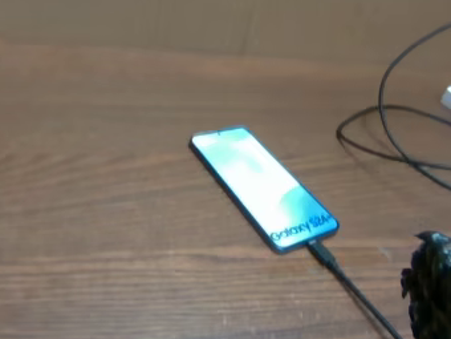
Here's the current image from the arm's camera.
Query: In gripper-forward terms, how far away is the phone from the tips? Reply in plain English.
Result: Counting only the direction the gripper points, the phone is ahead of the jaw tips by 246 mm.
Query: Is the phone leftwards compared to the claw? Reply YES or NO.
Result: NO
